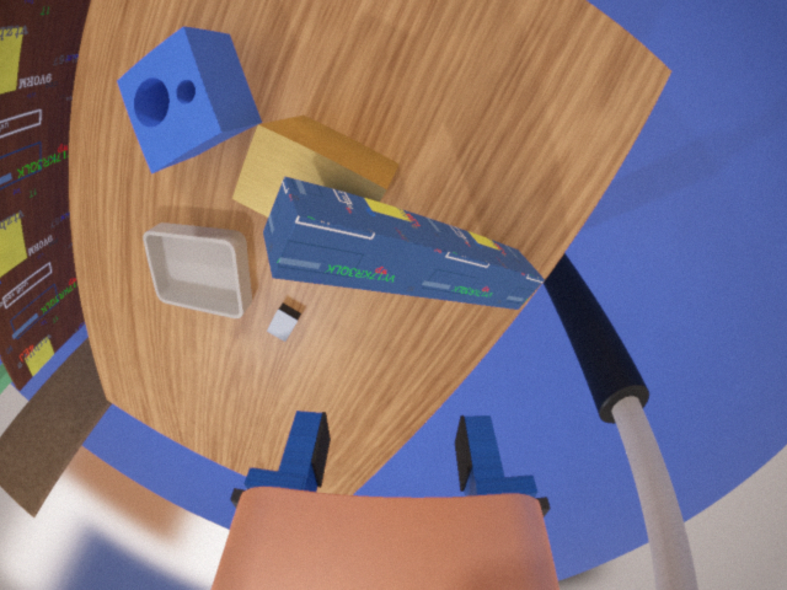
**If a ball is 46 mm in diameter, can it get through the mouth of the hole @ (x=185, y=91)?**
No.

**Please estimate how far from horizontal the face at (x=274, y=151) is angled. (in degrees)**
0 degrees.

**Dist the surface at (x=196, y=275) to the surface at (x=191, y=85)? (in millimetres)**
255 mm.

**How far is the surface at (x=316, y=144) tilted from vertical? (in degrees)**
0 degrees.

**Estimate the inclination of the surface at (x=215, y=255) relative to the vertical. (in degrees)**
90 degrees.

